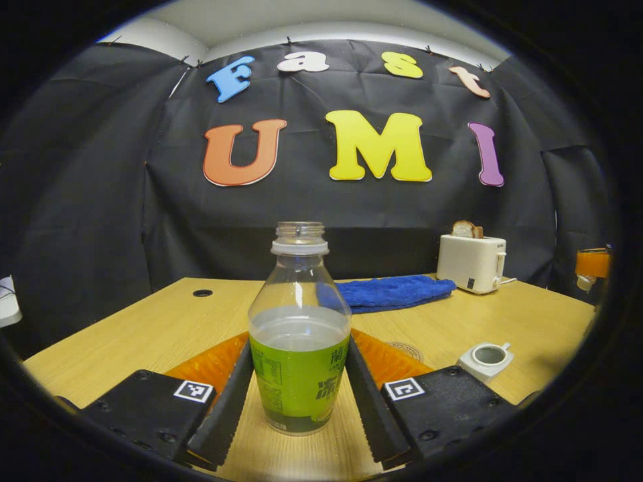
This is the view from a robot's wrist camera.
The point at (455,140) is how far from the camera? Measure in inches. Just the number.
24.1
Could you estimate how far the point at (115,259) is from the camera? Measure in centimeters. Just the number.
44.2
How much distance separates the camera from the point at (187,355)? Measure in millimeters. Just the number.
207
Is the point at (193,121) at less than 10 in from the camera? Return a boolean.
False
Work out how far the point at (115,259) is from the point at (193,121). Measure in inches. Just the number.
25.2
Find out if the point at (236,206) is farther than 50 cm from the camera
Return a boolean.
True
